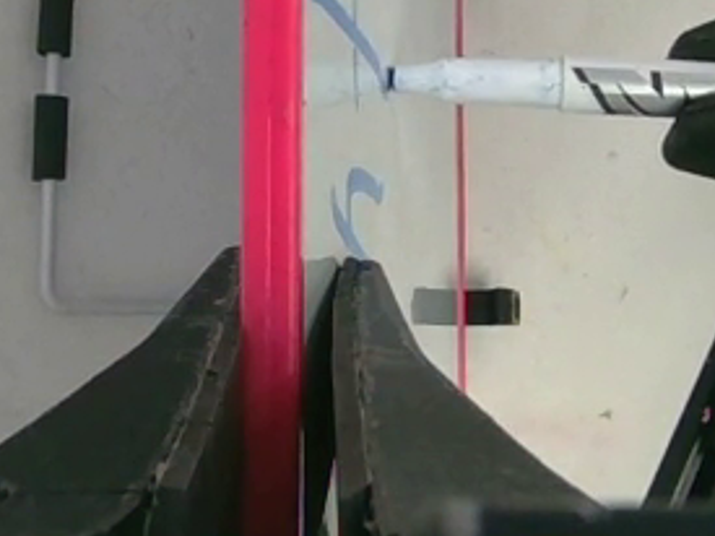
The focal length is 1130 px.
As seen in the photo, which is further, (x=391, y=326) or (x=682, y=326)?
(x=682, y=326)

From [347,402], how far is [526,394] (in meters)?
0.358

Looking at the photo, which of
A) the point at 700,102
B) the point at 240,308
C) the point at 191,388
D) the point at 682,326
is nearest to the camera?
the point at 191,388

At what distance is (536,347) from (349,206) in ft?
1.019

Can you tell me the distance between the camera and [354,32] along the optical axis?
0.151 m

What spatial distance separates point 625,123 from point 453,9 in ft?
0.339

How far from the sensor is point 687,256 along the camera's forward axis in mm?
495

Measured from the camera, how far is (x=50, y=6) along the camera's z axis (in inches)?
13.55

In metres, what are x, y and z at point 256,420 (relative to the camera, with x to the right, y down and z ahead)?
(-0.010, 0.014, 0.110)

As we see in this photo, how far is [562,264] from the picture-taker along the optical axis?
457 mm

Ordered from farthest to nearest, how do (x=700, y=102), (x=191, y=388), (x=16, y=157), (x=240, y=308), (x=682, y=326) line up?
1. (x=682, y=326)
2. (x=16, y=157)
3. (x=700, y=102)
4. (x=240, y=308)
5. (x=191, y=388)

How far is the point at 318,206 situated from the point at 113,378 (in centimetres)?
3.5

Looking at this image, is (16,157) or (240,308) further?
(16,157)

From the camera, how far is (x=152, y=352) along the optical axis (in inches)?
4.22

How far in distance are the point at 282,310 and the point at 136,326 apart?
10.10 inches

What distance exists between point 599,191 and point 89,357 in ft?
0.735

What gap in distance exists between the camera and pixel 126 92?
360 mm

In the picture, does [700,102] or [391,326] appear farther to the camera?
[700,102]

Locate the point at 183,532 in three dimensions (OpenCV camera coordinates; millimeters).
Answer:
(-11, 16, 72)

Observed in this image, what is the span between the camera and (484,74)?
19.4cm

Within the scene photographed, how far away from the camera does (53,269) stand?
0.348 meters

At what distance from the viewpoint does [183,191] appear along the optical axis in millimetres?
370

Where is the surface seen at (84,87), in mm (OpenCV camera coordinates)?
(-87, -58, 353)
